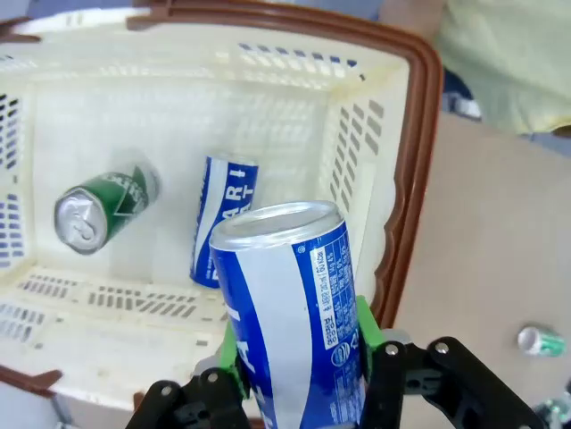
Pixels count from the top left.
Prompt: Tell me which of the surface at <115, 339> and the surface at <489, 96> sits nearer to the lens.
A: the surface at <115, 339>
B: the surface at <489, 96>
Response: A

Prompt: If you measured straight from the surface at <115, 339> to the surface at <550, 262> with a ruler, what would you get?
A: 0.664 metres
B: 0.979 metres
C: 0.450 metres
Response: A

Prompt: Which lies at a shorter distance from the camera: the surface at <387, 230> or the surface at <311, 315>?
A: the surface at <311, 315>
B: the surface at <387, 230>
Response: A

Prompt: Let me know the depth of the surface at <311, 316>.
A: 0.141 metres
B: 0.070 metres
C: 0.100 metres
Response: C

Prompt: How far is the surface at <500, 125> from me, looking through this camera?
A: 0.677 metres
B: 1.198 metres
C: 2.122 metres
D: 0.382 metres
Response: D

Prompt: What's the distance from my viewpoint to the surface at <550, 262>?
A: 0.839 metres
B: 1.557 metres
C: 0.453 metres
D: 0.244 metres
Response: C

